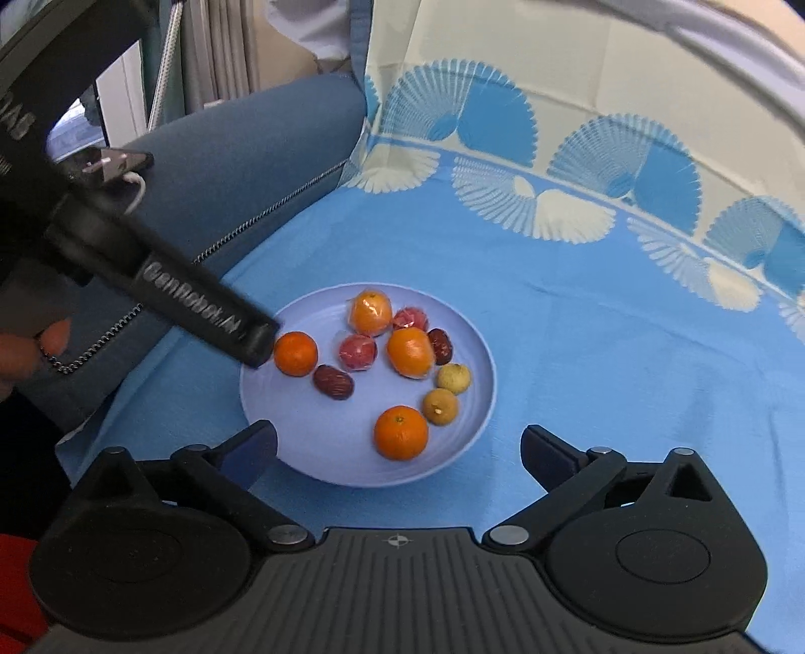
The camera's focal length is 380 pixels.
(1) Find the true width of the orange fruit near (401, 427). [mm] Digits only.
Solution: 37
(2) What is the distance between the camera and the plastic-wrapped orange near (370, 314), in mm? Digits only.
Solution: 316
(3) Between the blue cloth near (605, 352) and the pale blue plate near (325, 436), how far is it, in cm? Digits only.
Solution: 27.3
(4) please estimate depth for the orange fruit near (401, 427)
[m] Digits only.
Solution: 0.246
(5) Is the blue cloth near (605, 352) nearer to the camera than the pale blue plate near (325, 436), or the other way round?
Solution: pale blue plate
